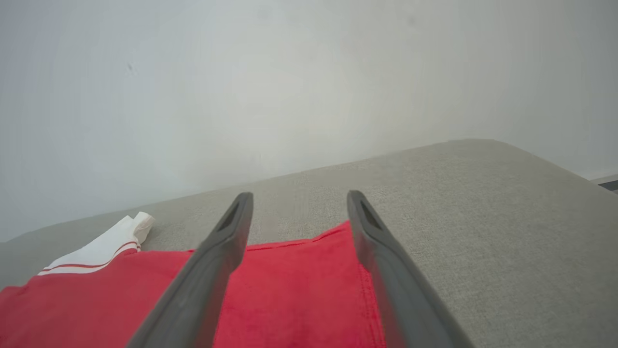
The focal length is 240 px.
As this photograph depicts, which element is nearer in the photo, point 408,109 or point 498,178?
point 498,178

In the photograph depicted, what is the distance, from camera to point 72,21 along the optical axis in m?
0.432

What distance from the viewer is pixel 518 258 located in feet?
0.633

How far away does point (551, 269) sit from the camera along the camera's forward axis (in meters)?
0.179

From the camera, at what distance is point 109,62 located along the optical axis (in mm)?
468

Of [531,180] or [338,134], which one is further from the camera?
[338,134]

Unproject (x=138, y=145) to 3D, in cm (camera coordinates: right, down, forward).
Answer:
(-40.8, -11.0, 54.9)

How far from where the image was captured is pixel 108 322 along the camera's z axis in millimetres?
204

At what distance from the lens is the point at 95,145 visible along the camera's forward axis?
54.4 centimetres

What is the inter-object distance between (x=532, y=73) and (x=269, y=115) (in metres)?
0.589

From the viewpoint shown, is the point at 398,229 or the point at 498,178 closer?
the point at 398,229

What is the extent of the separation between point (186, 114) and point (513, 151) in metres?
0.624

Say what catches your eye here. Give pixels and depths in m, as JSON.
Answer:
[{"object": "red hem", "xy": [368, 299], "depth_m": 0.180}]

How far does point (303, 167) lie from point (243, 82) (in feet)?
0.755

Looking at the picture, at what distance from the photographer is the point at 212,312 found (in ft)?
0.217

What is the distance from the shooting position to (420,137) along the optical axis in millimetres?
560

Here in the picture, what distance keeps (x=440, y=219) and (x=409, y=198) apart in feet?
0.158

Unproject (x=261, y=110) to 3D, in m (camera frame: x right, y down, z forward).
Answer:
(-0.108, -0.181, 0.522)
